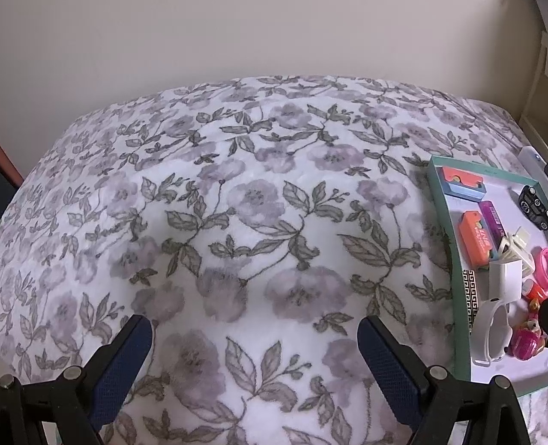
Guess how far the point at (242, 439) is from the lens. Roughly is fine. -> 16 cm
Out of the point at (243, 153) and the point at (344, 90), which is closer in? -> the point at (243, 153)
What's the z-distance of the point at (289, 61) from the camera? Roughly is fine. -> 51 cm
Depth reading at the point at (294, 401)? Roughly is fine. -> 18 cm
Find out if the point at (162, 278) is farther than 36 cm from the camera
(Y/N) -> N
